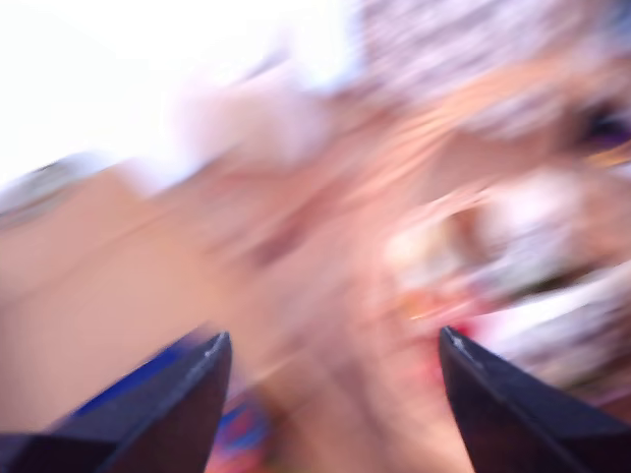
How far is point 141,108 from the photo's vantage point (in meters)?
0.545

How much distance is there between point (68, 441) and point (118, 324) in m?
0.329

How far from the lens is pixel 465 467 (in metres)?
0.259

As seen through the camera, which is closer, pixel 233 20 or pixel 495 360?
pixel 495 360

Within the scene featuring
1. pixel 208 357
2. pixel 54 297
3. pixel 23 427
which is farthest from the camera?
pixel 54 297

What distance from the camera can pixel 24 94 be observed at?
1.498 ft

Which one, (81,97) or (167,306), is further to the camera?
(81,97)

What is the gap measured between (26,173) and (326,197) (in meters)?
0.319

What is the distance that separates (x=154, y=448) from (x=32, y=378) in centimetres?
31.5

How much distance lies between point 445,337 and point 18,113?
19.38 inches

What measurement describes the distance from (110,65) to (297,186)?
0.240m

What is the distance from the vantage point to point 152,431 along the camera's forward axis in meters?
0.086

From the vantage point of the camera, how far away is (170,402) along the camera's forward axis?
0.093 metres

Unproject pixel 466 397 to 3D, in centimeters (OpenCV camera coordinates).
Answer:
(3.6, 3.9, 11.0)

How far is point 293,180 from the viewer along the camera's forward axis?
1.863ft

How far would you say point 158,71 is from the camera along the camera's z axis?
539 millimetres

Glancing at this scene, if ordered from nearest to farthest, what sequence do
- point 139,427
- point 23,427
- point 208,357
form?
point 139,427, point 208,357, point 23,427

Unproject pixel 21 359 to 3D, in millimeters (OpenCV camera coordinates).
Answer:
(-220, 92, 346)

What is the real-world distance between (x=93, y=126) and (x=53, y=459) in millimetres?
523

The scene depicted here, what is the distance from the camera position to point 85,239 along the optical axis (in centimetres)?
41.7

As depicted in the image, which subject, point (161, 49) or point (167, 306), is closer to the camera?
point (167, 306)

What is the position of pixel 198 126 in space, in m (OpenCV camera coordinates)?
(-0.153, -0.144, 0.608)

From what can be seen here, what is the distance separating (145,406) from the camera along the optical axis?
89 millimetres
